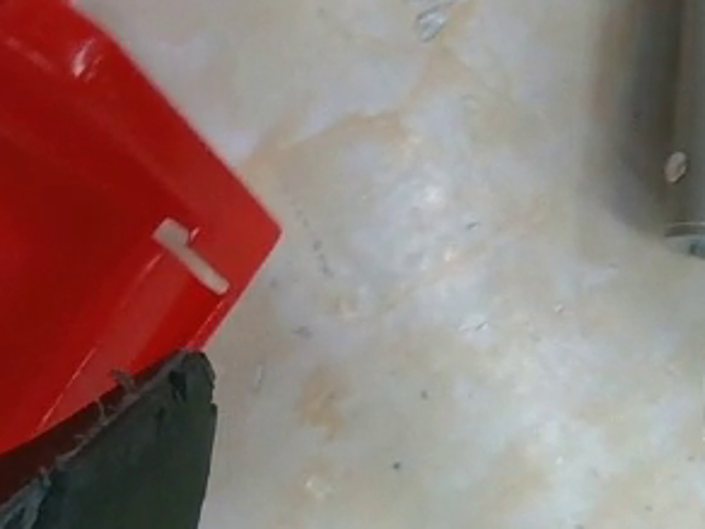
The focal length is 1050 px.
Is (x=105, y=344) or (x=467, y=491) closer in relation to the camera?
(x=105, y=344)

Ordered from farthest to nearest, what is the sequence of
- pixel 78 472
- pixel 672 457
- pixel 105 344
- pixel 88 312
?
1. pixel 672 457
2. pixel 88 312
3. pixel 105 344
4. pixel 78 472

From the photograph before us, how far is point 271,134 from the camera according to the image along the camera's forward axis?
0.22 meters

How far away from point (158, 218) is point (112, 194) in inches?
1.71

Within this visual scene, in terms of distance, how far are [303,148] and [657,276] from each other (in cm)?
9.1

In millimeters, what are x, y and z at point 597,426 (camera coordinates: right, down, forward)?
(58, 38, 242)

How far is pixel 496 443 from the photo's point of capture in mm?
235

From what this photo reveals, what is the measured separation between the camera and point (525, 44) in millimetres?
238

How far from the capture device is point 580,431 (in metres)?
0.24

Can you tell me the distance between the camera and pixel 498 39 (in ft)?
0.77

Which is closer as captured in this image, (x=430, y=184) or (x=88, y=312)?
(x=88, y=312)

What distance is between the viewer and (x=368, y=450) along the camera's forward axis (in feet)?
0.75

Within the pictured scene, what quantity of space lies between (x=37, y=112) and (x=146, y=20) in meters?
0.04

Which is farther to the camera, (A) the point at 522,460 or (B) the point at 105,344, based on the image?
(A) the point at 522,460

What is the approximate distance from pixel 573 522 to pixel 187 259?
0.12 meters

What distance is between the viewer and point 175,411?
0.13m

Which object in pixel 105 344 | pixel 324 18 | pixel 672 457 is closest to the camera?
pixel 105 344

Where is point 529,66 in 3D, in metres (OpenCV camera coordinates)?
(0.041, -0.046, 0.238)

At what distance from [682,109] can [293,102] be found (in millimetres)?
83

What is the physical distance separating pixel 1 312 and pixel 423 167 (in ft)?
0.30

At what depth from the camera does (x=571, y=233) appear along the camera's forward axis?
240mm

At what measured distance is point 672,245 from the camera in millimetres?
248

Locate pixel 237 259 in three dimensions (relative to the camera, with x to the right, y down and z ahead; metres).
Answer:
(-0.019, -0.001, 0.181)
